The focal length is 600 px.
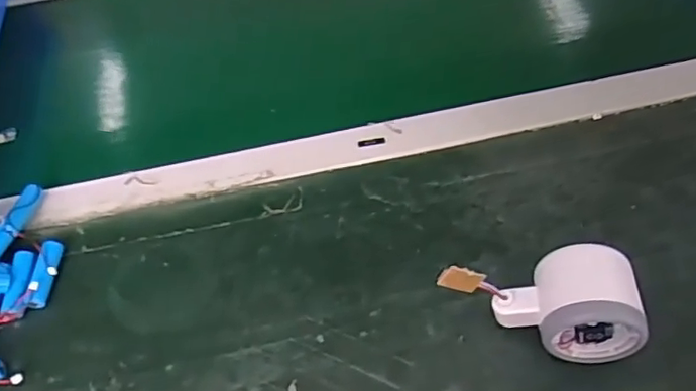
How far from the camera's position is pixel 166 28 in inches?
25.79

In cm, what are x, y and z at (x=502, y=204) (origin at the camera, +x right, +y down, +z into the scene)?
(11.9, 0.7, 46.3)

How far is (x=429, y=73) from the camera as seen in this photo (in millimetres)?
611

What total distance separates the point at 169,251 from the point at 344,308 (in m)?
0.141

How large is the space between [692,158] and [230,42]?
45.9 cm

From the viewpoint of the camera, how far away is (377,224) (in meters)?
0.458

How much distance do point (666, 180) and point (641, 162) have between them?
24mm

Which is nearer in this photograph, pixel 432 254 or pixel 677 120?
pixel 432 254

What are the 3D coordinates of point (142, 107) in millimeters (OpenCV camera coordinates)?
(-210, -90, 618)

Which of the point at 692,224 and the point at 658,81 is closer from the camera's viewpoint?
the point at 692,224

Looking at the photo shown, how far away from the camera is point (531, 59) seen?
566mm

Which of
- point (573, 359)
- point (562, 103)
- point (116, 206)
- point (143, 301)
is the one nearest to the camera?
point (573, 359)

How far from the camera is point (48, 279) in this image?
42.6 cm

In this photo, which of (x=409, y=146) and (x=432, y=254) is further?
(x=409, y=146)

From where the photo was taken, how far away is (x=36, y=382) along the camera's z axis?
1.279 feet

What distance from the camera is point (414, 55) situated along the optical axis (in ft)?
2.032

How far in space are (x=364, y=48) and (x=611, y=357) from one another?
396 millimetres

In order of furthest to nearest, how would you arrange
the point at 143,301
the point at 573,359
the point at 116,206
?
the point at 116,206 > the point at 143,301 > the point at 573,359

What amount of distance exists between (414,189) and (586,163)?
139mm

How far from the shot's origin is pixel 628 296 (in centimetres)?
36.5

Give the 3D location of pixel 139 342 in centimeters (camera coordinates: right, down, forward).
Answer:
(-14.0, 9.9, 40.7)

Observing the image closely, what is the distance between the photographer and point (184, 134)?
0.618 m

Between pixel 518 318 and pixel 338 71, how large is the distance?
354 mm
